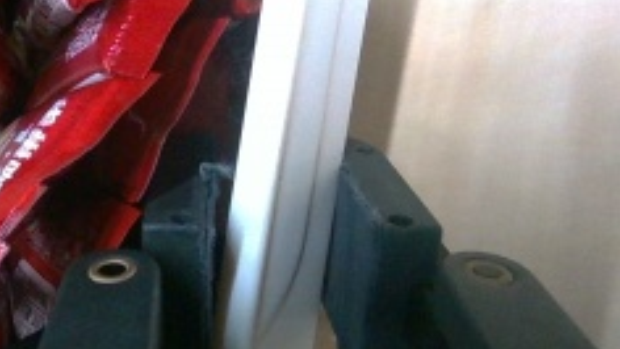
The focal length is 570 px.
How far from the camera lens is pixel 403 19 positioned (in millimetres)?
135

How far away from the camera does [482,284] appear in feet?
0.24

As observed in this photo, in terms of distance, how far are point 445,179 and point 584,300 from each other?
1.32 inches

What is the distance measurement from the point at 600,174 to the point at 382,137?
4.4 centimetres

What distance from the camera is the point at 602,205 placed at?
0.363 ft

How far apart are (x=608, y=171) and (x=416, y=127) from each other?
37 millimetres

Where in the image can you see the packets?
[51, 132]

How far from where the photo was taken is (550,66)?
0.12m

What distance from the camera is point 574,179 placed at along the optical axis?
114 millimetres

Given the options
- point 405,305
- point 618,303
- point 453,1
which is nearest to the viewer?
point 405,305

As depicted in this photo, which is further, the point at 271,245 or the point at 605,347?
the point at 605,347

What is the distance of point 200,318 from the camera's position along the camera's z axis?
3.08 inches

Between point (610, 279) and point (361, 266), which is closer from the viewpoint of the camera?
point (361, 266)

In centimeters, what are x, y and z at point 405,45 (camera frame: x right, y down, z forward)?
(2.1, -2.9, 13.5)

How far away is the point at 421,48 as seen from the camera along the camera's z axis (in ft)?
0.43

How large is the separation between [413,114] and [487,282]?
0.06 m

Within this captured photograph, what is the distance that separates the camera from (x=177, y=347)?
78 millimetres

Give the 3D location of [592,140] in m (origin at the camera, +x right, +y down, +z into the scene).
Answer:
(0.050, -0.006, 0.112)
